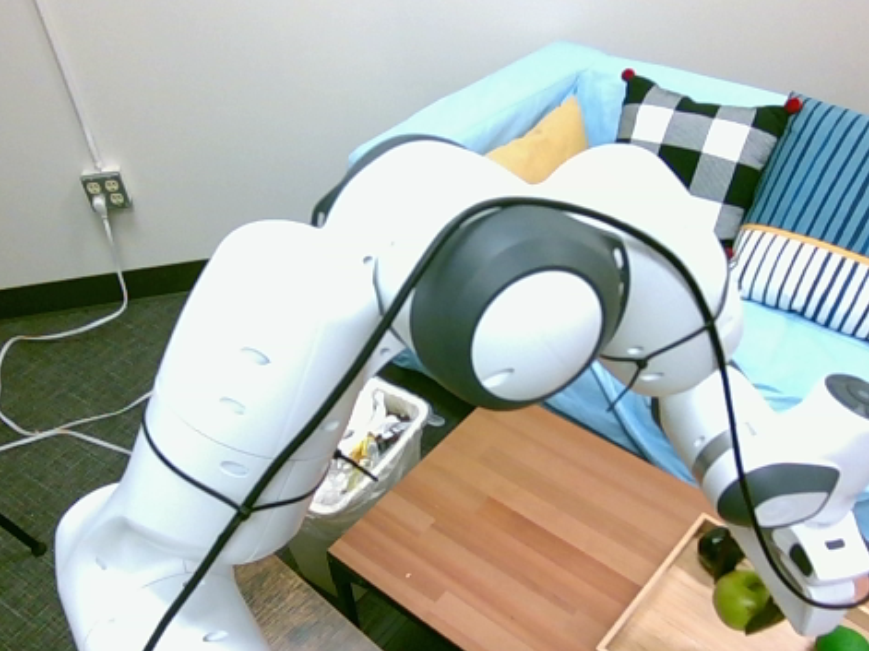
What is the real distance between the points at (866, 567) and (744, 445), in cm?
19.1
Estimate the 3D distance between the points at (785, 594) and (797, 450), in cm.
20.9
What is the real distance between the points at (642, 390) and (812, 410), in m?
0.217
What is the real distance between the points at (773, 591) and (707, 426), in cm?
23.4
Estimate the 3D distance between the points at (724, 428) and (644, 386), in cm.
18.9
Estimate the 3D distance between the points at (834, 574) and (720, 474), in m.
0.164
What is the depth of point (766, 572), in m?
0.786
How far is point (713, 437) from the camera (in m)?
0.661
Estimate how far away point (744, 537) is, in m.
0.820
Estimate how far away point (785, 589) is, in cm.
75.8
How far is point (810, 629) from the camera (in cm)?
72.5
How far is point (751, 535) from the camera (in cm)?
80.6
